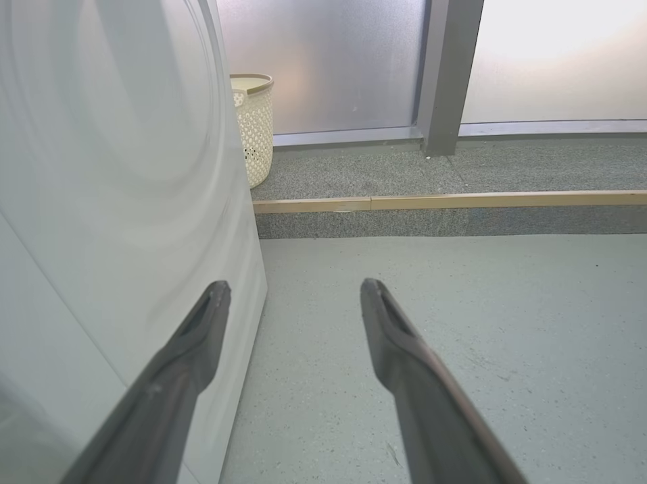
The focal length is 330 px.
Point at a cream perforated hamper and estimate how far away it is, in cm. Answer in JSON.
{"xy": [253, 128], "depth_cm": 80.0}
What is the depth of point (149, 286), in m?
0.27
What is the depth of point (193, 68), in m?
0.34
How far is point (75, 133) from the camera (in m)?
0.19
